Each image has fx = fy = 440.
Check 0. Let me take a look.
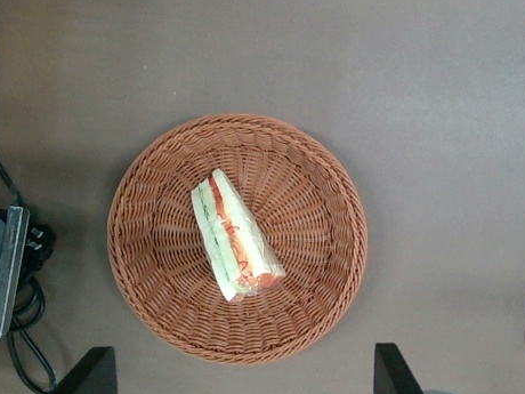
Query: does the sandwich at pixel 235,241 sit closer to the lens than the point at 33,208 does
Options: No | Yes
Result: Yes
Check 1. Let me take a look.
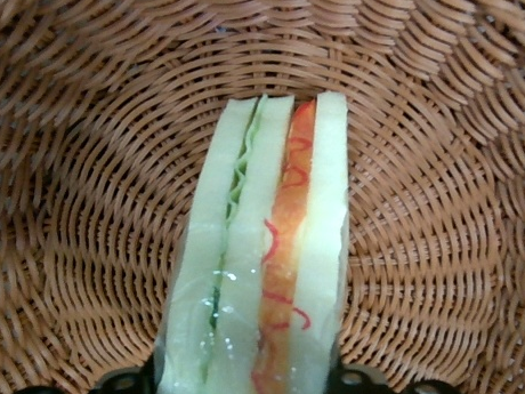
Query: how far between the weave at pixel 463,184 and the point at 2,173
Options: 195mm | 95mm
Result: 195mm
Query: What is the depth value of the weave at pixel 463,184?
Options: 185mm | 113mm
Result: 185mm
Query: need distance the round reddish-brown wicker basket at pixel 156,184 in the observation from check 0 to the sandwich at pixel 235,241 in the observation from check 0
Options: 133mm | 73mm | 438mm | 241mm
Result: 133mm
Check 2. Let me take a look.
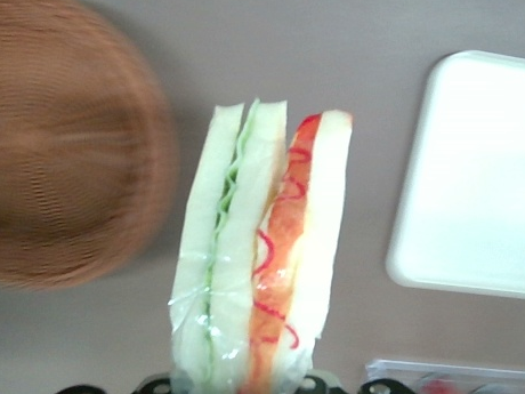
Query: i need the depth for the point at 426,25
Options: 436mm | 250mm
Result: 436mm
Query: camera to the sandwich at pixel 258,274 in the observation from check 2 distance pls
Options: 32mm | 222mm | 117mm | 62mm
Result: 117mm
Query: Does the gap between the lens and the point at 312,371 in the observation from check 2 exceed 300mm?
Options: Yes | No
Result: No
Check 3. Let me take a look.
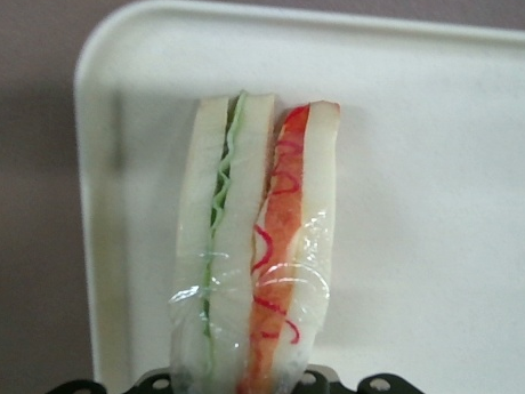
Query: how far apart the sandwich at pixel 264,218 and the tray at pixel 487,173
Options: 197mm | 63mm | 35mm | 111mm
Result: 111mm
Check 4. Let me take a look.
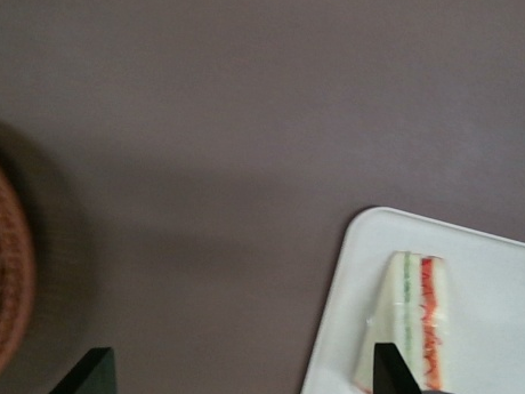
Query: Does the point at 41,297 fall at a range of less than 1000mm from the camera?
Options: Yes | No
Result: Yes
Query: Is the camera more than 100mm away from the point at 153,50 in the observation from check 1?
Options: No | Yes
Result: Yes
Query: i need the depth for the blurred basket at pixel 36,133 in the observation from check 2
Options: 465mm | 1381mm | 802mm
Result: 465mm
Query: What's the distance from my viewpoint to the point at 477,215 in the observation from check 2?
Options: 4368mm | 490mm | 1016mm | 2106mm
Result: 490mm
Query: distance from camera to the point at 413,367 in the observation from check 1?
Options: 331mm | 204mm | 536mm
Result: 204mm
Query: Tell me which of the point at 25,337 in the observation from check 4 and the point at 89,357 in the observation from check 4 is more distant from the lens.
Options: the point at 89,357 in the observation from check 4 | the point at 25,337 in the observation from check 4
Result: the point at 25,337 in the observation from check 4
